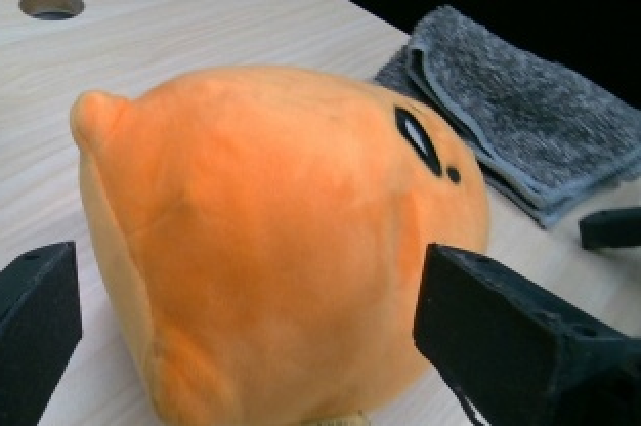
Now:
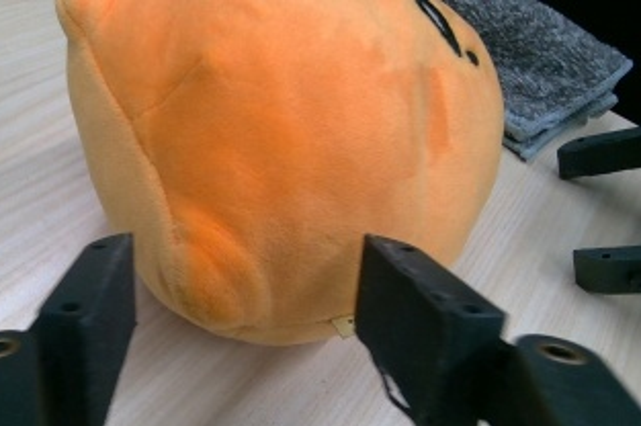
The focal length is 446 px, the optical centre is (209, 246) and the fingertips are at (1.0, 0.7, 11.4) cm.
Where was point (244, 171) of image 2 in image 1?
[216, 298]
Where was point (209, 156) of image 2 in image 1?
[187, 282]
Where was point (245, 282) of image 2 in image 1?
[214, 397]
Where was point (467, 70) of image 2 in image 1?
[446, 189]
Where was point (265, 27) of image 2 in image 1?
[242, 167]
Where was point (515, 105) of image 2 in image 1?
[537, 171]
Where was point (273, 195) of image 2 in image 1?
[241, 322]
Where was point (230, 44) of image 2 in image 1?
[209, 182]
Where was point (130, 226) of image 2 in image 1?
[123, 324]
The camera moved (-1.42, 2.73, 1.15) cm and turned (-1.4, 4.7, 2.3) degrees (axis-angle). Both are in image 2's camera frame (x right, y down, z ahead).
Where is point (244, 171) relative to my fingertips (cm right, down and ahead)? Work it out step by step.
Same point in image 1: (216, 298)
Lens distortion: small
With the camera's turn undone = (216, 298) rotated by (1.4, -4.7, -2.3) degrees = (181, 287)
Disparity in y = 287 − 171 = 116 px
Pixels from centre = 287 − 246 = 41 px
Depth = (focal length × move down − pixels from centre × move ahead) / disparity = (446 × 2.73 − 41 × 1.15) / 116 = (1217.58 − 47.15) / 116 = 1170.43 / 116 = 10.1 cm
Right of the camera = (x − centre x) × depth / focal length = (244 − 209) × 10.1 / 446 = 0.8 cm
Down from the camera = (y − centre y) × depth / focal length = (171 − 246) × 10.1 / 446 = -1.7 cm
From the fingertips = (right, down, depth) − fingertips = (0.8, -1.7, 10.1) − (1.0, 0.7, 11.4) = (-0.2, -2.4, -1.3) cm
Would closing now pinch that exact spot? no
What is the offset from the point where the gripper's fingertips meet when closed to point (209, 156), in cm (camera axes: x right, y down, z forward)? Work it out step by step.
Same point in image 1: (187, 282)
Lens distortion: small
With the camera's turn undone = (187, 282) rotated by (1.4, -4.7, -2.3) degrees = (151, 273)
Disparity in y = 273 − 156 = 117 px
Pixels from centre = 273 − 246 = 27 px
Depth = (focal length × move down − pixels from centre × move ahead) / disparity = (446 × 2.73 − 27 × 1.15) / 117 = (1217.58 − 31.05) / 117 = 1186.53 / 117 = 10.1 cm
Right of the camera = (x − centre x) × depth / focal length = (209 − 209) × 10.1 / 446 = 0.0 cm
Down from the camera = (y − centre y) × depth / focal length = (156 − 246) × 10.1 / 446 = -2.0 cm
From the fingertips = (right, down, depth) − fingertips = (0.0, -2.0, 10.1) − (1.0, 0.7, 11.4) = (-1.0, -2.7, -1.3) cm
Would closing now pinch that exact spot? no
